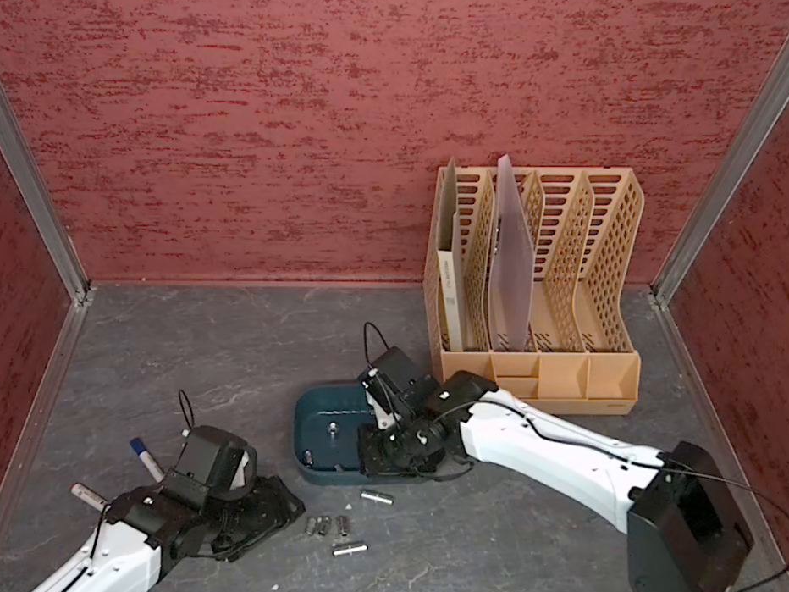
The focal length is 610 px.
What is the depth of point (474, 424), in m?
0.599
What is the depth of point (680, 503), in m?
0.539
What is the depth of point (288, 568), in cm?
87.8
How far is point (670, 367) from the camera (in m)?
1.124
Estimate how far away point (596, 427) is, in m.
1.026
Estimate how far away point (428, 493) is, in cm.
95.1
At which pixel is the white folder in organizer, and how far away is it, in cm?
(447, 272), 88.5 cm
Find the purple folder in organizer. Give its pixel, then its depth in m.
(510, 332), 1.153 m
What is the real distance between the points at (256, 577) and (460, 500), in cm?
32.5
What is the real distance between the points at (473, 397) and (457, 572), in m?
0.373
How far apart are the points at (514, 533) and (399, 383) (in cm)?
37.9
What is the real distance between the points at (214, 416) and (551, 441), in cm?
65.1
